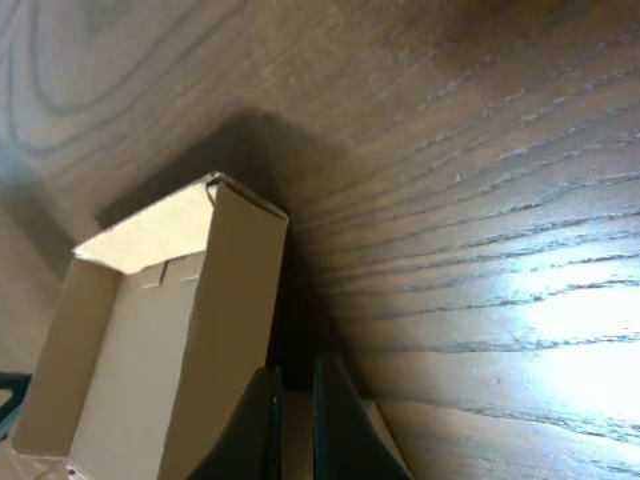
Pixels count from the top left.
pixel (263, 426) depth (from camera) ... 6.6 cm
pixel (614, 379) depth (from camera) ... 13.7 cm
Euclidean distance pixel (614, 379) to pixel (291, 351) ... 14.2 cm
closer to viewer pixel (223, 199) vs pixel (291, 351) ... Pixel (223, 199)
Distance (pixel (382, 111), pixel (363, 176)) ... 2.5 cm
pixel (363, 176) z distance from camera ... 15.6 cm
